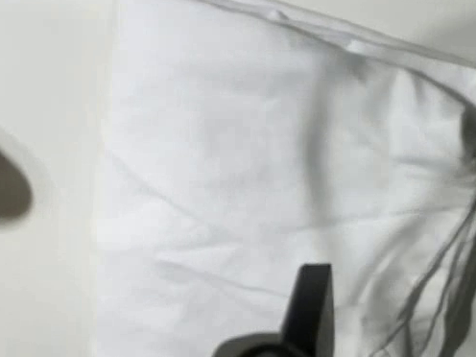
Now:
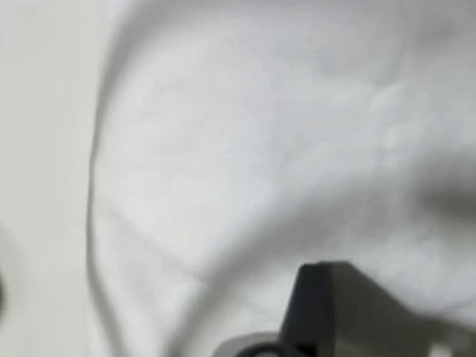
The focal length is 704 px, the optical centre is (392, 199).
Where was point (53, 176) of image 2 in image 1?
[68, 122]
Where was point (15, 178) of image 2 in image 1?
[44, 122]
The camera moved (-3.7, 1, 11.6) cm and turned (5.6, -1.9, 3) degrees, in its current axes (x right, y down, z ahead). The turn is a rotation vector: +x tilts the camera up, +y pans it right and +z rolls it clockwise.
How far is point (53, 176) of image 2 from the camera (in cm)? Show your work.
Same point in image 1: (68, 122)
Lens distortion: small
Corrected for the turn = (68, 122) rotated by (-5.6, 1.9, -3) degrees = (96, 208)
Disparity in x = 96 − 53 = 43 px
Pixels from centre = 96 − 392 = -296 px
Depth = (focal length × move right − pixels from centre × move ahead) / disparity = (704 × (-3.7) − (-296) × 11.6) / 43 = (-2604.8 − (-3433.6)) / 43 = 828.8 / 43 = 19.3 cm
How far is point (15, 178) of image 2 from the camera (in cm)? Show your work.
Same point in image 1: (44, 122)
Lens distortion: small
Corrected for the turn = (44, 122) rotated by (-5.6, 1.9, -3) degrees = (72, 209)
Disparity in x = 72 − 15 = 57 px
Pixels from centre = 72 − 392 = -320 px
Depth = (focal length × move right − pixels from centre × move ahead) / disparity = (704 × (-3.7) − (-320) × 11.6) / 57 = (-2604.8 − (-3712)) / 57 = 1107.2 / 57 = 19.4 cm
